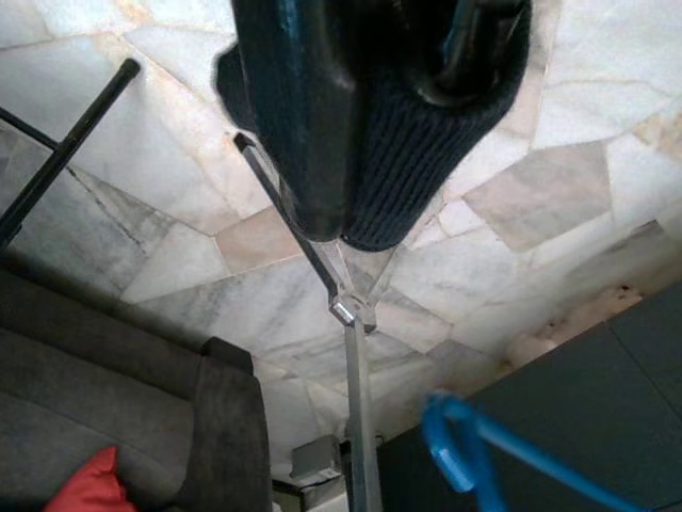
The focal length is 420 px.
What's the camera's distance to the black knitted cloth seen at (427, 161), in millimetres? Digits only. 67
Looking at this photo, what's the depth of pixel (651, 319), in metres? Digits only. 0.793
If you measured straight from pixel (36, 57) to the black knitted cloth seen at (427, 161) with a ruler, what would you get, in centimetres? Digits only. 79.5
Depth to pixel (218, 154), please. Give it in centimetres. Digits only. 76.4
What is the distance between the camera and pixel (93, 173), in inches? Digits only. 30.1
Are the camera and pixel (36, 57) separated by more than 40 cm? Yes.
